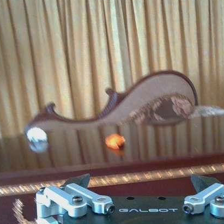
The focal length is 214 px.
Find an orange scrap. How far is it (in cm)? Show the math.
Position in the image: (116, 140)
Edge pixels: (105, 142), (125, 142)
Size in pixels = 125 - 105 = 20 px
Actual size ≈ 5.2 cm
Depth = focal length * actual size / size in pixels = 214 * 5.2 / 20 = 55.6 cm
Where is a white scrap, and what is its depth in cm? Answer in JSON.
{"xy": [37, 135], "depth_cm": 70.1}
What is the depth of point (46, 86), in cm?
248.8
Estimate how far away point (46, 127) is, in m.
1.926
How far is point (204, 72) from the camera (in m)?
2.522
